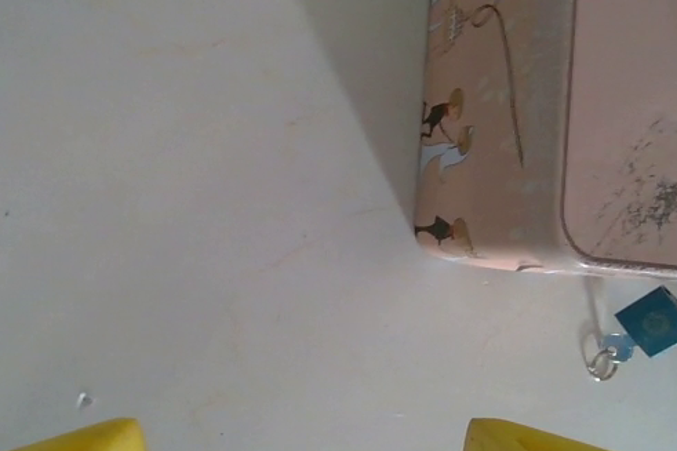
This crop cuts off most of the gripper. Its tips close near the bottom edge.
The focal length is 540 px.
Question: Estimate the camera's range to the pink box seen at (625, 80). [m] A rough figure will do.
Answer: 0.15 m.

Question: how much sideways and how much vertical for the gripper to target the pink box
[m] A rough figure will do.
Answer: 0.09 m to the right; 0.05 m up.

Question: The padlock: how far in front of the fingers, along the direction the hand points in m? A rough figure will do.
Answer: 0.14 m.

